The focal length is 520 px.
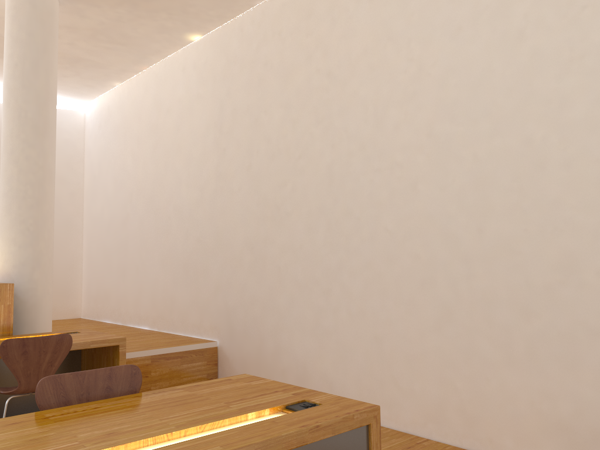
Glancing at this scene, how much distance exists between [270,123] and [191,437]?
11.1 ft

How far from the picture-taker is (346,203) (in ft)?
12.5

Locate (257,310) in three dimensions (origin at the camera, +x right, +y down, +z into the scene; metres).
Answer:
(-0.37, 0.75, 4.54)

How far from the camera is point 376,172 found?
11.8 feet

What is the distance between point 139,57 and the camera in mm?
6029

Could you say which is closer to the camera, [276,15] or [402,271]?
[402,271]

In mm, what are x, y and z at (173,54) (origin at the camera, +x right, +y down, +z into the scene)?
(-1442, -1942, 5907)

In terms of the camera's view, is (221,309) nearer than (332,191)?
No

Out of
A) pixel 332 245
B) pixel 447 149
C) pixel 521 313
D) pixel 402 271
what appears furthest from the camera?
pixel 332 245

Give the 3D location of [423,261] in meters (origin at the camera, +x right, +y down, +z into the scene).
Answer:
(0.78, 0.23, 3.28)

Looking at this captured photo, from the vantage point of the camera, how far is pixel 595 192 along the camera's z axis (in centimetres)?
256

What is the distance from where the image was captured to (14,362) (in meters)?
2.92

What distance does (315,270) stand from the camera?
402cm

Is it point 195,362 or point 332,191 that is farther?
point 195,362

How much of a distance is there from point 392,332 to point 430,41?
190cm

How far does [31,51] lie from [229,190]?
6.77 ft

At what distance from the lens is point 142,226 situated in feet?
20.7

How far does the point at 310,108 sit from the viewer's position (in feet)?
13.6

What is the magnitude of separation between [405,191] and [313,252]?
0.97 metres

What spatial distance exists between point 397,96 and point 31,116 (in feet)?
10.1

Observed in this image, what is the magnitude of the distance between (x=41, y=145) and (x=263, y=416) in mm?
3715

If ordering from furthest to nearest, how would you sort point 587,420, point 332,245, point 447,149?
point 332,245 → point 447,149 → point 587,420

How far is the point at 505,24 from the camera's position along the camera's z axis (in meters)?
2.94
